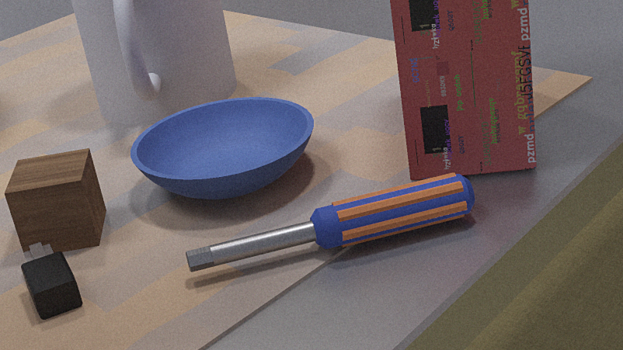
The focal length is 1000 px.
What is the depth value of the plug at (50, 281)? Use a full sentence. In this image, the depth of the plug at (50, 281) is roughly 39.5 cm.
Compute the depth of the screwdriver at (353, 220) in camera coordinates. Use a full sentence. The z-distance from the camera to the screwdriver at (353, 220) is 40.1 cm.
Ranking the cube at (57, 201) and the spot at pixel (175, 67) by distance from the camera, which comes out farther? Use a full sentence. Of the pair the cube at (57, 201) and the spot at pixel (175, 67), the one farther out is the spot at pixel (175, 67).
